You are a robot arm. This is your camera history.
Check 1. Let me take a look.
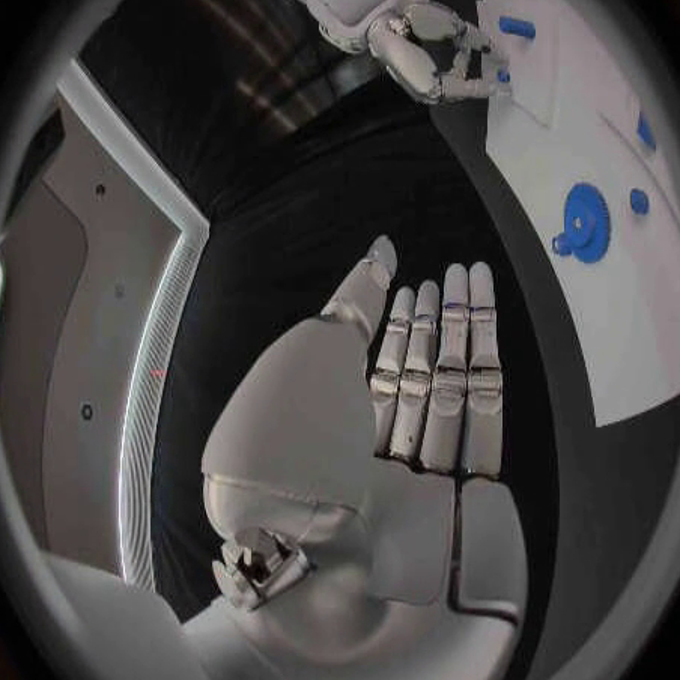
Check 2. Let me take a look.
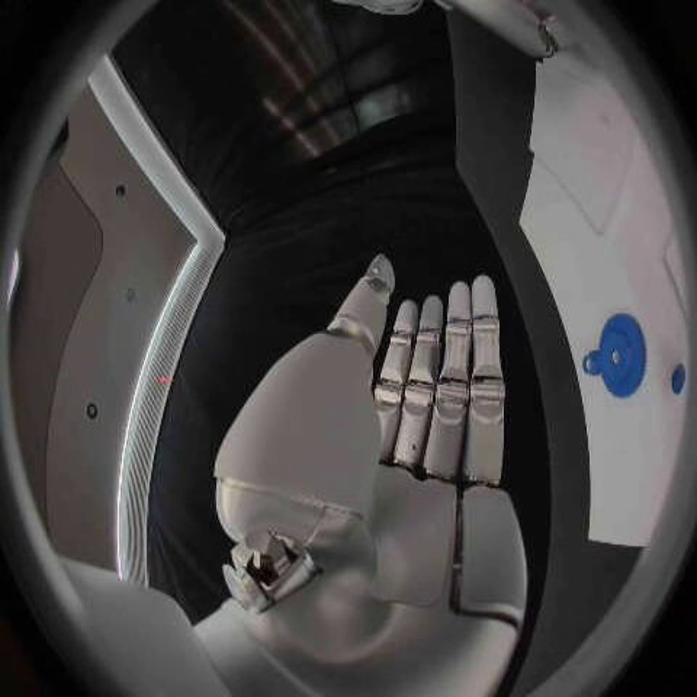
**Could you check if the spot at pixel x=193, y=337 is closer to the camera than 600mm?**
no

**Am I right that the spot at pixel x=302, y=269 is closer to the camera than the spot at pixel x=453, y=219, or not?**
no

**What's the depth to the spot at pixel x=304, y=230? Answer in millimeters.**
1097

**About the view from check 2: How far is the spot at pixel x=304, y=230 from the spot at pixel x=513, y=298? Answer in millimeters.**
1111

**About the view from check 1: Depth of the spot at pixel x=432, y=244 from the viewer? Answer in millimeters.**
672

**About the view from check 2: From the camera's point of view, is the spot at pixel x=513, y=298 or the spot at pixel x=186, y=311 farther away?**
spot at pixel x=186, y=311

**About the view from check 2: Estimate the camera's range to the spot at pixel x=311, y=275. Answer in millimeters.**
930

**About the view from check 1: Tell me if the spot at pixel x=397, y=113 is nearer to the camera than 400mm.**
no

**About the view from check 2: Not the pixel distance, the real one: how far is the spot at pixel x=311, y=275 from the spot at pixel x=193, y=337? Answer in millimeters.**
1005

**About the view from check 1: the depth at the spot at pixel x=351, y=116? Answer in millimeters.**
996

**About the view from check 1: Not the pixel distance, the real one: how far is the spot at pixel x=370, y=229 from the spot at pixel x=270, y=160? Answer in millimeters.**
1026

